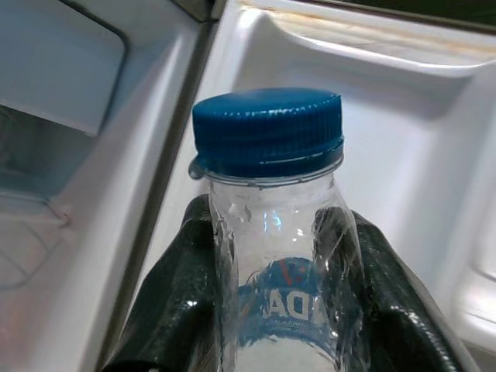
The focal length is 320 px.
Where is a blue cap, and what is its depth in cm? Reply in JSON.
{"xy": [273, 132], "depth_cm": 5.8}
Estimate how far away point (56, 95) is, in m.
0.30
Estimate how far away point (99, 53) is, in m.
0.32
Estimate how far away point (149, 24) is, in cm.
29.8
